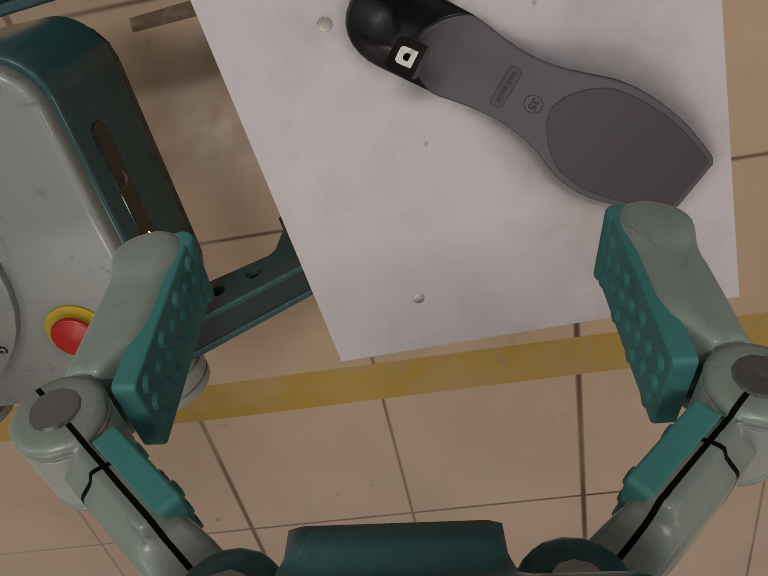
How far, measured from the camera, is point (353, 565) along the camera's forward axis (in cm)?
6.3

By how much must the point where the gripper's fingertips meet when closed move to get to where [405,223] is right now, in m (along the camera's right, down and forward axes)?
(0.011, -0.033, 0.293)

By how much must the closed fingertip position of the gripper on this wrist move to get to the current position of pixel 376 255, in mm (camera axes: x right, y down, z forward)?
(-7, -14, 307)

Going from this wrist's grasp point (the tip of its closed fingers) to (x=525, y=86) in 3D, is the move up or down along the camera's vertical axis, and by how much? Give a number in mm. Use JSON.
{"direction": "up", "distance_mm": 98}

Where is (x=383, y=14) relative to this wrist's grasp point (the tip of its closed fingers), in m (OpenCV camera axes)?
(-0.003, -0.127, 0.208)

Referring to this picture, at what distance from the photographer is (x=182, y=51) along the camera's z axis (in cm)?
82.9

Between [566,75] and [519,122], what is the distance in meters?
0.03

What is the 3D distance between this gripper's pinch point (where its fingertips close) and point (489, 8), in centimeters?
26.5

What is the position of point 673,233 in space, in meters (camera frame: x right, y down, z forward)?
(0.045, -0.008, 0.104)

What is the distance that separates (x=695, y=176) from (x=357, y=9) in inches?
8.33

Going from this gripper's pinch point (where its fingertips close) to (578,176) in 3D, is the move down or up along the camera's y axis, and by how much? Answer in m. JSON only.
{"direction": "up", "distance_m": 0.054}

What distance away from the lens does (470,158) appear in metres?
0.39

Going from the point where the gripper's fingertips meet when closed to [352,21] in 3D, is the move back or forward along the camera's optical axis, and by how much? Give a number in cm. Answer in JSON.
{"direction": "forward", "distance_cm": 21.9}

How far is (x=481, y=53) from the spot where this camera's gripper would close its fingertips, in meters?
0.26

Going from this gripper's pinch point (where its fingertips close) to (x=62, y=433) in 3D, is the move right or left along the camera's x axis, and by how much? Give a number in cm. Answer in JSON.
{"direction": "left", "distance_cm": 4.4}

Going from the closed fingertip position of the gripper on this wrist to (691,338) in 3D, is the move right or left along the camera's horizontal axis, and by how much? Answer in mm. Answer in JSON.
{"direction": "right", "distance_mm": 40}

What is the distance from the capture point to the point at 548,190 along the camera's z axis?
39.8 centimetres

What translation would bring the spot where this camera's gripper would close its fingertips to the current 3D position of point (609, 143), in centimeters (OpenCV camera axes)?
(11.7, -7.0, 23.6)

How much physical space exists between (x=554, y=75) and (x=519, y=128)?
0.03 meters

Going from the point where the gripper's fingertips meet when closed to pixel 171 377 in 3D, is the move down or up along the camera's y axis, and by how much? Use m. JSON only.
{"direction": "down", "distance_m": 0.021}
